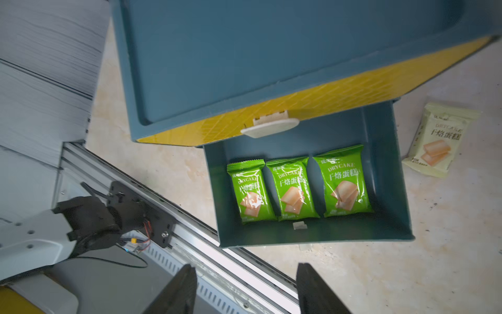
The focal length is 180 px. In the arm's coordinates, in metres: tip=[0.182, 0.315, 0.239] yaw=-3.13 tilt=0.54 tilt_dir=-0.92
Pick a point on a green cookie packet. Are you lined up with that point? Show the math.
Green cookie packet: pixel (346, 193)
Going straight down, the gripper lands at: (289, 202)
Offset right in the image ≈ 0.066 m
Offset up in the image ≈ 0.015 m
Image right, in the arm's axes = (cos(yaw), sin(yaw)) = (cos(-3.13), sin(-3.13)) = (-1.000, -0.012)
Image up, in the arm's axes = (-sin(yaw), cos(yaw)) = (0.012, -1.000)
Move = offset right · image right + offset up · image up = 0.066 · (-1.000, -0.012) + 0.015 · (0.012, -1.000) = (-0.066, -0.016) m
Goal = tip + move = (0.182, 0.315) + (-0.066, -0.016) = (0.116, 0.299) m
Length of the move = √((-0.066)² + (-0.016)²) = 0.068 m
Lined up (within 0.02 m)? 0.068 ≥ 0.02, so no
